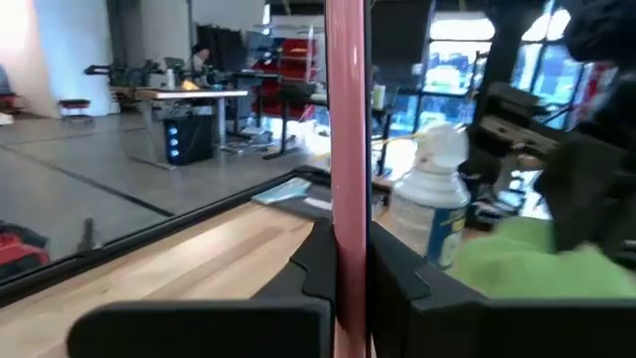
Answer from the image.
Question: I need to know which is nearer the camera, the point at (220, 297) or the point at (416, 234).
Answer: the point at (416, 234)

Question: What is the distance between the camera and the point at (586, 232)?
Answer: 0.189 metres

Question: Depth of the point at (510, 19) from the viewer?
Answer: 0.464 metres

